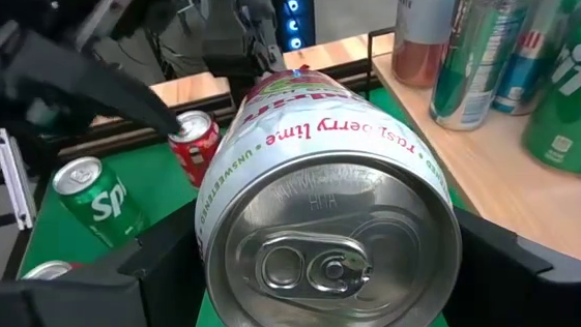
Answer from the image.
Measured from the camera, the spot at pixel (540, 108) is 256 mm away.
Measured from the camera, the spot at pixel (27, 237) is 486 mm away.
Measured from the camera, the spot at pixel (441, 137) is 317 mm away.
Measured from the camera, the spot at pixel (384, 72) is 389 mm away.
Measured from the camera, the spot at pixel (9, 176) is 492 mm away.
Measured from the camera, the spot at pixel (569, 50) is 222 mm away.
